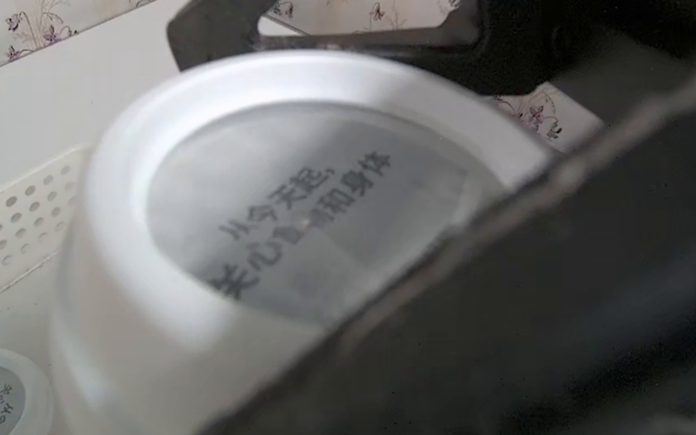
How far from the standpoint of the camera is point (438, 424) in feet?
0.14

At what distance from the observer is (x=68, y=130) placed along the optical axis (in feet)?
1.82

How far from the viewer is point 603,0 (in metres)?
0.11

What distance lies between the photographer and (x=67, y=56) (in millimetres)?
638

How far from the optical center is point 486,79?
11.9 centimetres

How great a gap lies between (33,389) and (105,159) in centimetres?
29.4

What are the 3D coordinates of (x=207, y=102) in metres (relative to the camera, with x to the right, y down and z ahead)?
(-0.020, -0.015, 0.076)

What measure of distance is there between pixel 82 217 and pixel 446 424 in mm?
40

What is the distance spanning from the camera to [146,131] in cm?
6.7

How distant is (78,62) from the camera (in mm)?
635

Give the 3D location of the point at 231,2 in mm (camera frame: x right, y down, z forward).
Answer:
(-21, -36, 93)

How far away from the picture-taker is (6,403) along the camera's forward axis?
29.7 cm

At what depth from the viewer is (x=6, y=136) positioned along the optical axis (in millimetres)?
536

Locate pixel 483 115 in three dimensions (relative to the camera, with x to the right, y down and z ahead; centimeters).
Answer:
(2.0, -1.5, 8.4)
